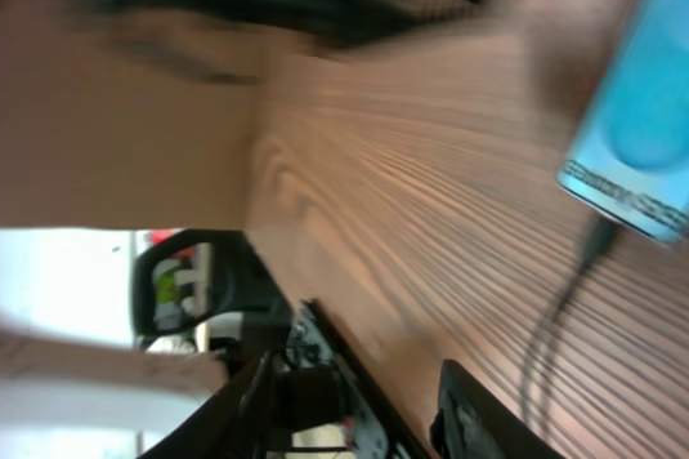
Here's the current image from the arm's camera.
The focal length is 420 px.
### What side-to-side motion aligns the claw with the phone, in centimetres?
14.2 cm to the right.

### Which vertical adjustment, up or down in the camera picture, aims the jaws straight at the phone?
Up.

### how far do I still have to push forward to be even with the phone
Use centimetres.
~11.7 cm.

